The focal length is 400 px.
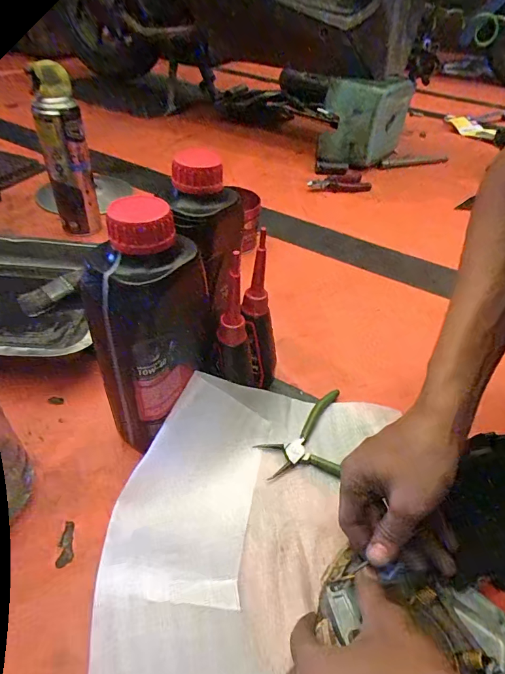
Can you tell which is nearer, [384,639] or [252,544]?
[384,639]

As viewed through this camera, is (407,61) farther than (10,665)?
Yes

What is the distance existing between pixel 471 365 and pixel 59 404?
1.306ft

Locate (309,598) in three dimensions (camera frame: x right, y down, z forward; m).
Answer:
(0.045, 0.203, 0.308)

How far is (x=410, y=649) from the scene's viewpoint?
205 millimetres

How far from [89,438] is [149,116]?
1110mm

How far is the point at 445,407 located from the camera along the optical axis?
0.908 feet

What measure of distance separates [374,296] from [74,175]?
1.758 feet

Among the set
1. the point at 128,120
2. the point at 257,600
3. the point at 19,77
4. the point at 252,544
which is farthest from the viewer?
the point at 128,120

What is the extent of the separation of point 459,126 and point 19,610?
177.4cm

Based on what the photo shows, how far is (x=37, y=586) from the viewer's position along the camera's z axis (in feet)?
0.99

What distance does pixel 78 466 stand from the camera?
0.38m

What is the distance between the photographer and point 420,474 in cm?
26.8

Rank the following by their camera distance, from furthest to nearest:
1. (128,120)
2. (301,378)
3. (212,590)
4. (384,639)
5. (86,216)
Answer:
1. (128,120)
2. (86,216)
3. (301,378)
4. (212,590)
5. (384,639)

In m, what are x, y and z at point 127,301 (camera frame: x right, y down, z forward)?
(-0.090, -0.026, 0.286)

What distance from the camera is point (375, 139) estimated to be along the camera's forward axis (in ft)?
3.37

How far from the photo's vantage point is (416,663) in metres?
0.20

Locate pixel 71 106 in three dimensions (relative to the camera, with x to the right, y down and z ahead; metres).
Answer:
(-0.273, -0.348, 0.597)

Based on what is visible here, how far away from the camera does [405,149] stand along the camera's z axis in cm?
129.8

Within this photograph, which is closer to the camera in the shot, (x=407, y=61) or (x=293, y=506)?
(x=293, y=506)

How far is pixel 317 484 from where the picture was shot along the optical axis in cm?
38.0

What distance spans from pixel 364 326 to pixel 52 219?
591 millimetres
